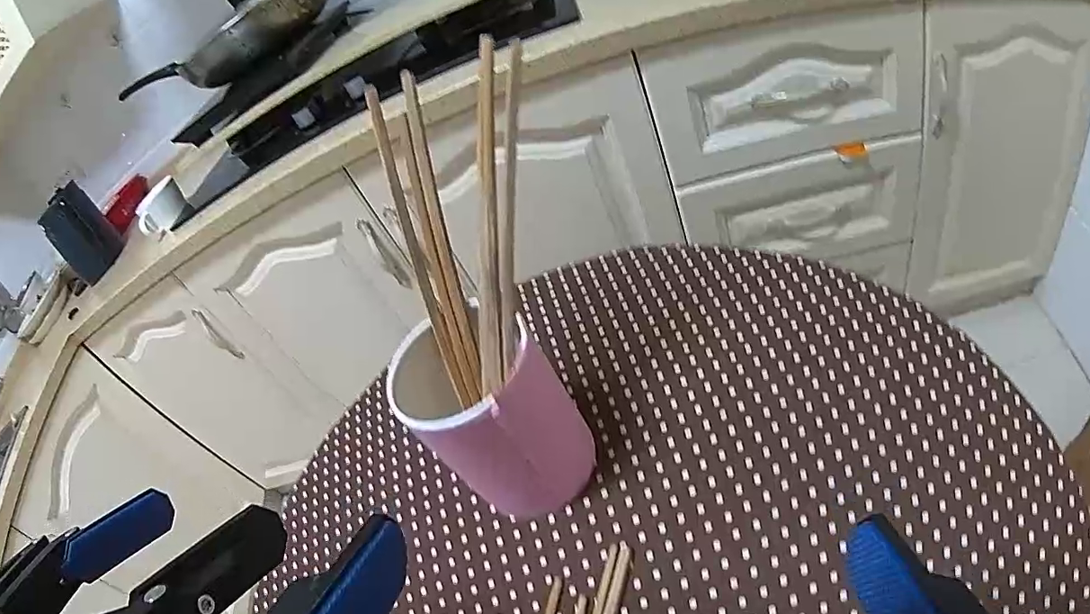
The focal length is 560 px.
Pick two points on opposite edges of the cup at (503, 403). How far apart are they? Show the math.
Real size ≈ 7.6 cm
Endpoints: (446, 466), (546, 357)
Size in pixels = √((546 - 446)² + (466 - 357)²) = 148 px
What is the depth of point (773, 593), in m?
0.259
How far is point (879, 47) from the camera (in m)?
0.589
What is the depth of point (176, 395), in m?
0.897
